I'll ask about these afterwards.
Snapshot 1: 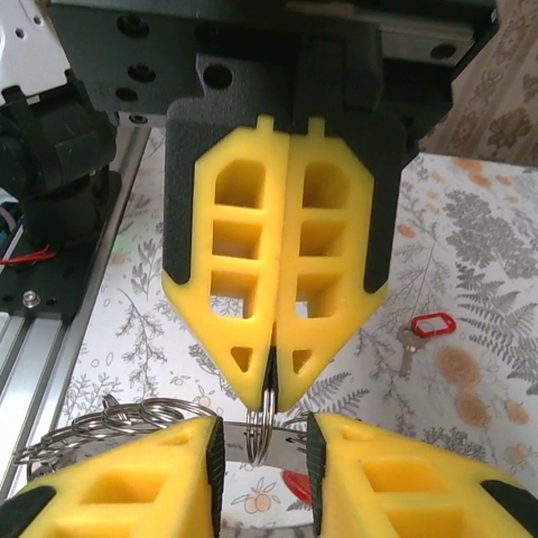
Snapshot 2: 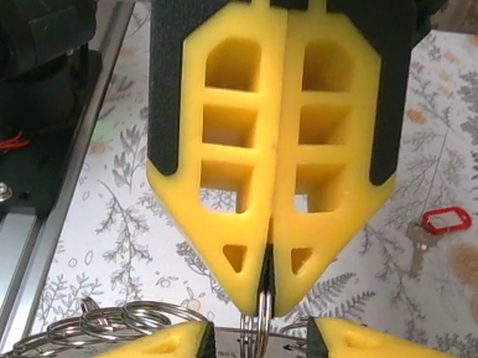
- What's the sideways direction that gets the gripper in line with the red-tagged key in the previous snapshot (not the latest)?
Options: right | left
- right
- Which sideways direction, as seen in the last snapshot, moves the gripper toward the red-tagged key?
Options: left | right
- right
